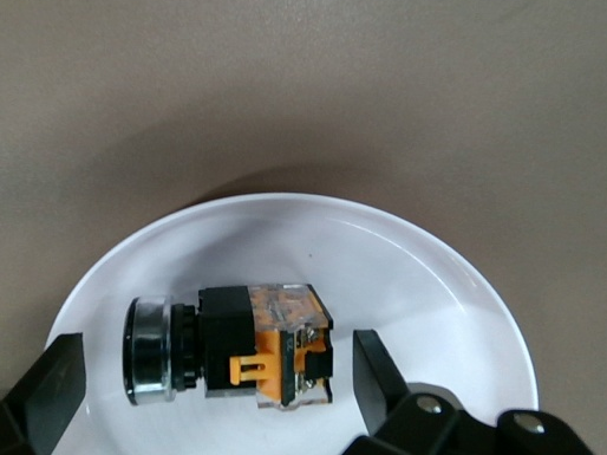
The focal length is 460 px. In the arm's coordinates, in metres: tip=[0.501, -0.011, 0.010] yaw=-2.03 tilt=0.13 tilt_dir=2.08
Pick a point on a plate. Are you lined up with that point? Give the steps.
Plate: at (380, 272)
Going straight down, the gripper lands at: (218, 339)
Gap right in the image ~ 0.060 m
Gap up in the image ~ 0.018 m
Image right, in the arm's axes = (cos(yaw), sin(yaw)) = (cos(-2.03), sin(-2.03)) = (-0.443, -0.896)
Image up, in the arm's axes = (-sin(yaw), cos(yaw)) = (0.896, -0.443)
Move = gap right * image right + gap up * image up = 0.060 * (-0.443, -0.896) + 0.018 * (0.896, -0.443) = (-0.010, -0.062) m
Target = tip + move = (0.501, -0.011) + (-0.010, -0.062) = (0.491, -0.073) m
Length of the move = sqrt((-0.010)**2 + (-0.062)**2) = 0.063 m
Lined up (within 0.02 m)? 0.063 >= 0.02, so no
